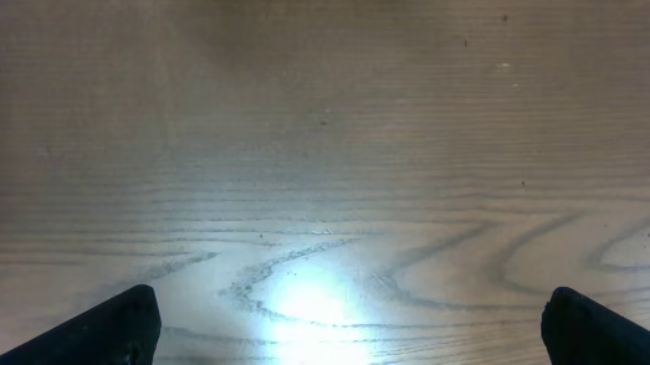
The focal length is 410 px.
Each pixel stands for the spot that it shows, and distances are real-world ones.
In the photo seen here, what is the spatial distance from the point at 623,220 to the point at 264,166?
1.054ft

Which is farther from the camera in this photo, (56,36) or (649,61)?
(649,61)

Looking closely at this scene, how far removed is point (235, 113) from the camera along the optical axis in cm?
28.3

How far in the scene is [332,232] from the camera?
308 millimetres

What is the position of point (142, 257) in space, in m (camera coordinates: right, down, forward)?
(-0.126, 0.052, 0.288)

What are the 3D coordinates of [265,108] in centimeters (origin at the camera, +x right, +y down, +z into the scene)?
(-4.2, -5.2, 28.6)

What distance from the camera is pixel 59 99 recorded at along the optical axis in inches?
10.44

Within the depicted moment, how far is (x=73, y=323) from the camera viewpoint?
78mm

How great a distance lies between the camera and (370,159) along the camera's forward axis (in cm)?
30.4

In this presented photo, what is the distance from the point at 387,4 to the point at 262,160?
14.6cm

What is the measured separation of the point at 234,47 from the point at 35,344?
23.8 centimetres

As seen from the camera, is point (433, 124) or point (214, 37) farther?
point (433, 124)

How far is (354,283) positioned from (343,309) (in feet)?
0.073

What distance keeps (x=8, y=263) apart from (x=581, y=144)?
43.8 centimetres

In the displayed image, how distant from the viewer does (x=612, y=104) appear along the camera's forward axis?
33.0 centimetres

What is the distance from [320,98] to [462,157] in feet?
0.403

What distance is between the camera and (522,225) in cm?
33.3

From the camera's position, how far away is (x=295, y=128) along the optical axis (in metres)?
0.291

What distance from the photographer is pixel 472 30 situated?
11.85 inches

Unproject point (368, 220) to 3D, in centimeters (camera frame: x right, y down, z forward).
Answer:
(3.4, 2.9, 31.1)

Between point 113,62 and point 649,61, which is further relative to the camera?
point 649,61
